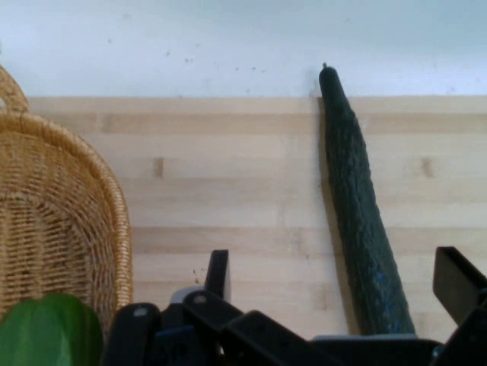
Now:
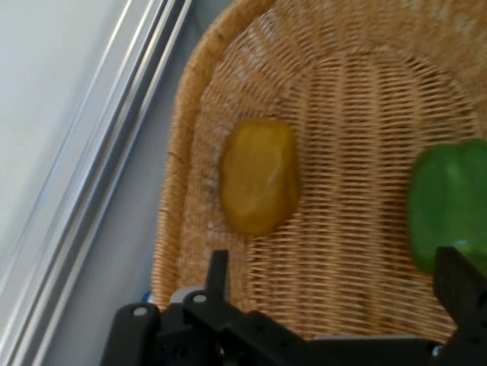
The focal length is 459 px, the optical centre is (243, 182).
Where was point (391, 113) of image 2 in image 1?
[17, 260]
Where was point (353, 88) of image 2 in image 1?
out of view
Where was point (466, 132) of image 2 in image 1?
[79, 275]
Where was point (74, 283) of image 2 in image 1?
out of view
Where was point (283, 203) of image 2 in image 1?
out of view
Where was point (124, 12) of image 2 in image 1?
out of view
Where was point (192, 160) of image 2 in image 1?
out of view
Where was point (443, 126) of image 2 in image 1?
[61, 271]
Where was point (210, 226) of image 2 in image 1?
out of view
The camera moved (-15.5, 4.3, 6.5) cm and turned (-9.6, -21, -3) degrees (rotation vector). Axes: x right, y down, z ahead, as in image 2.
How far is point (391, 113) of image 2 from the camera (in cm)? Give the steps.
In image 1: (17, 260)
Lens distortion: small
Without the rotation = (17, 260) rotated by (9.6, 21, 3) degrees = (201, 171)
Parallax in x = 201 - 391 = -190 px
Pixels from centre = 201 - 243 = -42 px
Depth = (focal length · move right - pixels from centre · move ahead) / parallax = (459 · (-15.5) - (-42) · 6.5) / (-190) = (-7114.5 - (-273)) / (-190) = -6841.5 / (-190) = 36.0 cm
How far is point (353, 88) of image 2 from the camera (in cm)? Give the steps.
In image 1: out of view, so can't triangulate
Depth ≈ 38.6 cm
